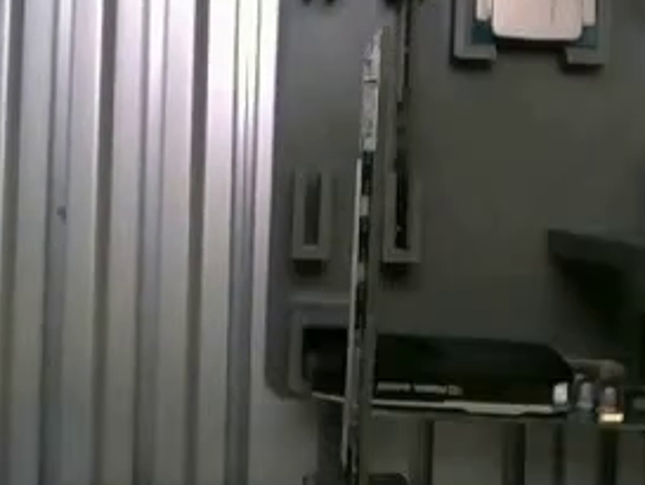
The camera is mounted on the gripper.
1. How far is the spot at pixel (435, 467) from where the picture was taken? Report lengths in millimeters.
The spot at pixel (435, 467) sits about 411 mm away.
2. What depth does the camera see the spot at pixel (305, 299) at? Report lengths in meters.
Estimated at 0.395 m.
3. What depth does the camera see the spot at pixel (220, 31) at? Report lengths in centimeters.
The depth is 39.5 cm.
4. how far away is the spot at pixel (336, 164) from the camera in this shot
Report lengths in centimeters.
Looks like 39.2 cm.
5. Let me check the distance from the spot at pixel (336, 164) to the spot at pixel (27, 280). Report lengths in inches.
5.5 in or so.
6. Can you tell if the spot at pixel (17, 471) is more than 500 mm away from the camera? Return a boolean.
False
